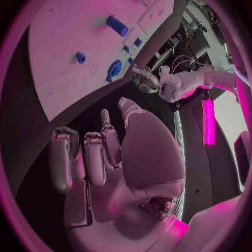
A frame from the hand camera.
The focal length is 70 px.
From the lens, the surface at (x=184, y=125) is about 1614 mm away.
The camera depth at the surface at (x=81, y=57) is 81 mm.
The surface at (x=187, y=112) has a depth from the camera of 1735 mm.
Checking the surface at (x=73, y=108) against the surface at (x=103, y=63), the one with less depth is the surface at (x=103, y=63).
